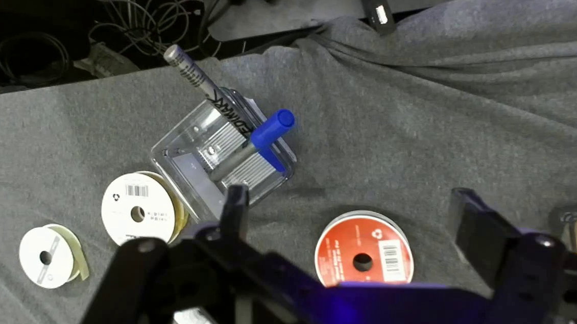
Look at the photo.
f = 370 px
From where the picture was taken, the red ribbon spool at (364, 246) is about 391 mm away.
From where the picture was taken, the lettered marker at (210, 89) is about 308 mm away.
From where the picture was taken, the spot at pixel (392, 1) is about 377 mm away.
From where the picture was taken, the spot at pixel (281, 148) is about 365 mm away.
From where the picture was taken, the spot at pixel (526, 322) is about 75 mm away.
